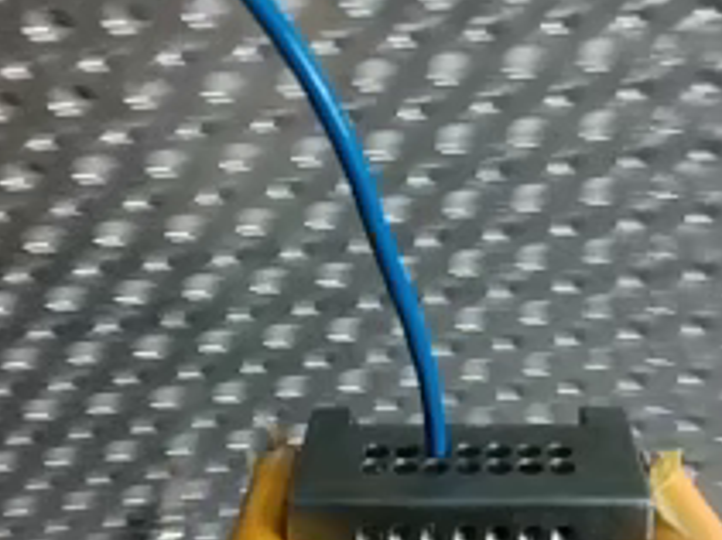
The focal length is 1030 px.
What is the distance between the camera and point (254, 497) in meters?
0.12

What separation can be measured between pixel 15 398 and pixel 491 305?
15.3cm

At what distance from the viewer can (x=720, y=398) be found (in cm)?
33.2

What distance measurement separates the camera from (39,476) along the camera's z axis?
1.166 feet

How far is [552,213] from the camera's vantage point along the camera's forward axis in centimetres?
29.8

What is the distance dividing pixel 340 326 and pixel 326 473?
202mm

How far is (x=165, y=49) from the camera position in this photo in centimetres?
27.8

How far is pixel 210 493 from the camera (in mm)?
356

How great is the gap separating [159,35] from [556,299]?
136 mm

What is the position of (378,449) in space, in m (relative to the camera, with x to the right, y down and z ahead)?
(0.002, 0.022, 0.124)

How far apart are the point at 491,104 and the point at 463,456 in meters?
0.18

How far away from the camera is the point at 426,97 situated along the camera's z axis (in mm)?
281

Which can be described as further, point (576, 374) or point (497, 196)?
point (576, 374)

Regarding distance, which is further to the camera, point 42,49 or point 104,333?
point 104,333

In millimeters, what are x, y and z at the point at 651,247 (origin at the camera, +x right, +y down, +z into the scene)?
(87, -7, 303)

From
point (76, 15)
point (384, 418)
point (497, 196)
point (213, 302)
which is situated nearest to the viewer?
point (76, 15)

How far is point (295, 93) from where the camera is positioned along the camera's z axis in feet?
0.93
